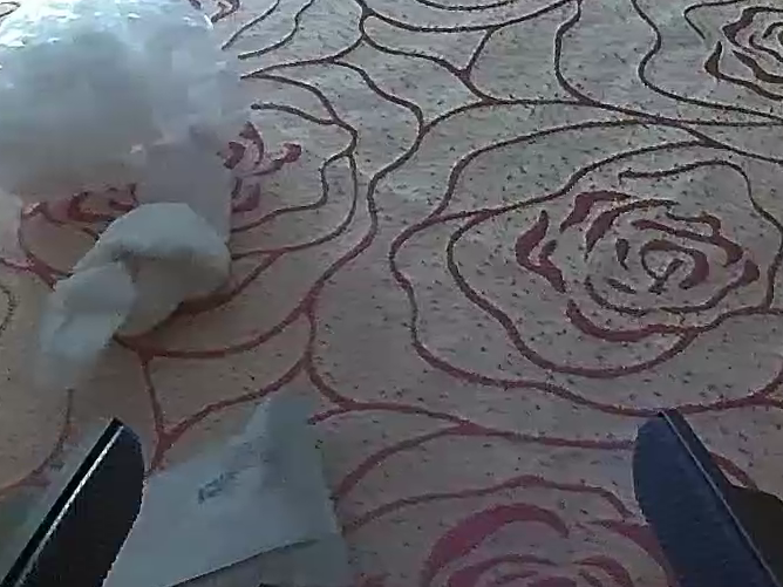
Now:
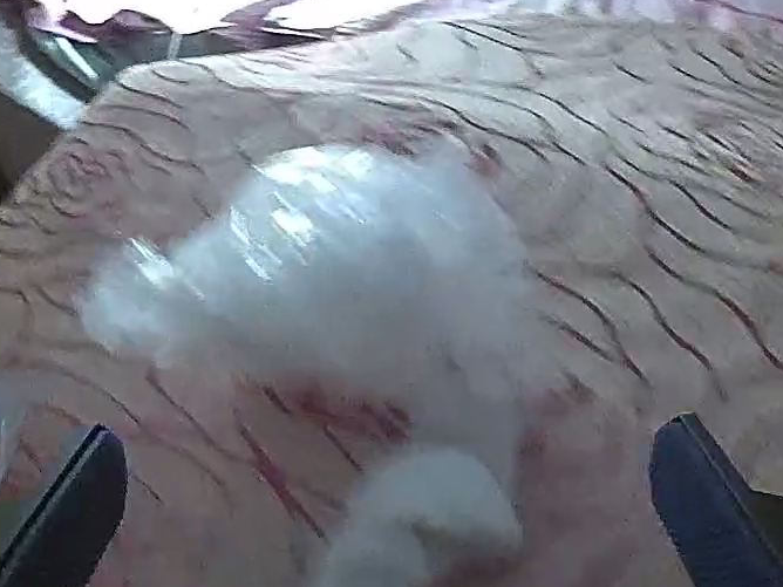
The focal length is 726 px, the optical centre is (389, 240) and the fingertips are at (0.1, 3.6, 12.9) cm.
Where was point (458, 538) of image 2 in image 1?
[160, 257]
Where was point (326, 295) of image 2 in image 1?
[45, 90]
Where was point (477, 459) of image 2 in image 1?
[188, 205]
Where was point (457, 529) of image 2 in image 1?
[160, 250]
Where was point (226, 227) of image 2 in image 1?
out of view
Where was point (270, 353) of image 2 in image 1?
[16, 151]
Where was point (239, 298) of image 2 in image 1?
out of view
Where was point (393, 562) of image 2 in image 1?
[104, 288]
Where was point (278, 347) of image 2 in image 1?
[19, 143]
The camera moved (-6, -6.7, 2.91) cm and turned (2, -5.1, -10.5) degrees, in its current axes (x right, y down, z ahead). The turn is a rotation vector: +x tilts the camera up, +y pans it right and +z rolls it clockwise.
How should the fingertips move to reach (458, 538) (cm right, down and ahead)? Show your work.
Match in image 1: (160, 257)
Lens distortion: noticeable, but triangulation still works here
With the camera's turn undone = (160, 257) rotated by (-2, 5.1, 10.5) degrees = (227, 246)
Disparity in y = 246 - 538 = -292 px
Pixels from centre = 246 - 240 = 6 px
Depth = (focal length * move down - pixels from centre * move ahead) / disparity = (726 * (-6.7) - 6 * 2.91) / (-292) = (-4864.2 - 17.46) / (-292) = -4881.66 / (-292) = 16.7 cm
Right of the camera: about 1.7 cm
Down from the camera: about 7.3 cm
From the fingertips = (right, down, depth) - fingertips = (1.7, 7.3, 16.7) - (0.1, 3.6, 12.9) = (1.6, 3.7, 3.8) cm
Would the fingertips close on that exact spot? no
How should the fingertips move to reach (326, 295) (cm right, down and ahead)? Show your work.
Match in image 1: (45, 90)
Lens distortion: too large to triangulate
Depth: about 17.0 cm
Right of the camera = (x - centre x) * depth / focal length = (326 - 389) * 17.0 / 726 = -1.5 cm
Down from the camera = (y - centre y) * depth / focal length = (295 - 240) * 17.0 / 726 = 1.3 cm
From the fingertips = (right, down, depth) - fingertips = (-1.5, 1.3, 17.0) - (0.1, 3.6, 12.9) = (-1.6, -2.3, 4.1) cm
Would the fingertips close on that exact spot? no
